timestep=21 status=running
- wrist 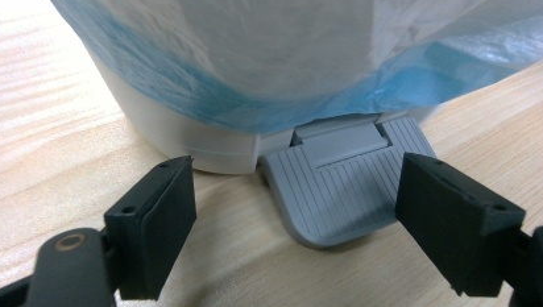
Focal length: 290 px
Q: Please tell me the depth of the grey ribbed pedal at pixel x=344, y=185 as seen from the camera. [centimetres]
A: 10.8
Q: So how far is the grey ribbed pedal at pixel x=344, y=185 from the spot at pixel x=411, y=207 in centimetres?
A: 2.8
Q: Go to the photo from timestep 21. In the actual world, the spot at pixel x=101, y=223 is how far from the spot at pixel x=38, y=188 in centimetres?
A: 3.0
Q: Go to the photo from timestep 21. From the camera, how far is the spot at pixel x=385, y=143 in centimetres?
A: 11.7
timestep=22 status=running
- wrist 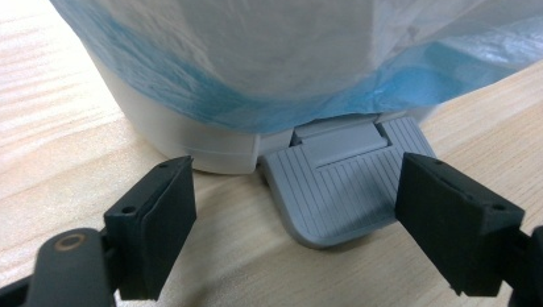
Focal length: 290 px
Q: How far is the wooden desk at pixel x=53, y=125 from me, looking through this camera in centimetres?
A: 12.5
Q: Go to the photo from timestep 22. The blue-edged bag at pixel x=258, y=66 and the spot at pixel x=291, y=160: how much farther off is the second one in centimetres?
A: 4.9
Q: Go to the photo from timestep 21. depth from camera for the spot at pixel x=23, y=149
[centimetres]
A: 11.7
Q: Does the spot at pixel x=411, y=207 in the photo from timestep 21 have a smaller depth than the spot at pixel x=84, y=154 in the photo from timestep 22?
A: yes
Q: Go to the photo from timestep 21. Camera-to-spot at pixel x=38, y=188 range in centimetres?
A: 10.9
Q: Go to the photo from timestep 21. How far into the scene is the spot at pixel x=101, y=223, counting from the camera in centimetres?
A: 10.4
